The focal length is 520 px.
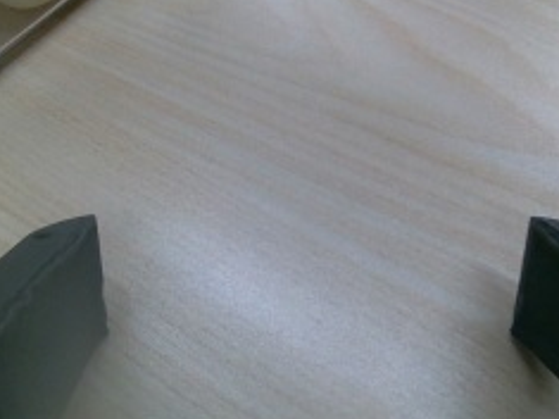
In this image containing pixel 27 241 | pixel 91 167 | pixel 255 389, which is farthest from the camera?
pixel 91 167

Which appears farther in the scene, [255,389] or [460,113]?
[460,113]

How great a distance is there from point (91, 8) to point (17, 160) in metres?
0.07

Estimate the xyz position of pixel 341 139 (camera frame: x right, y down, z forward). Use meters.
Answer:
(0.018, -0.020, 0.151)

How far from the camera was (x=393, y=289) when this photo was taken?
0.13 metres

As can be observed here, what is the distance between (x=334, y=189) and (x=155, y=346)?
6.2cm

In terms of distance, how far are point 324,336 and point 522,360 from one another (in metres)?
0.04

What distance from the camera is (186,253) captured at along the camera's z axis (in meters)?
0.14

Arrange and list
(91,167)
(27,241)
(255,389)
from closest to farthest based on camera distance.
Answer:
(27,241) < (255,389) < (91,167)

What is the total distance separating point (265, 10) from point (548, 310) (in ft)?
0.44

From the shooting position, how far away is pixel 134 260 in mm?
135

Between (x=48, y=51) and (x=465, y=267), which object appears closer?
(x=465, y=267)

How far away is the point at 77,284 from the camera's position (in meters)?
0.08

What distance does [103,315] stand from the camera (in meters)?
0.10

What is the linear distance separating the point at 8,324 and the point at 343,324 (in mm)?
78

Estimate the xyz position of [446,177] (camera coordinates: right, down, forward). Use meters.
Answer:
(0.046, -0.009, 0.144)

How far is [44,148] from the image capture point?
0.15 metres

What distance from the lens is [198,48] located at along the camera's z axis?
171 millimetres

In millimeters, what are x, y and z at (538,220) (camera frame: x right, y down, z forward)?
(46, 2, 92)

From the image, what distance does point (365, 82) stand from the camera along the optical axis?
16.1 cm

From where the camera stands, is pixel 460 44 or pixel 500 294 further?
pixel 460 44

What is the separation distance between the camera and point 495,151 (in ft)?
0.48
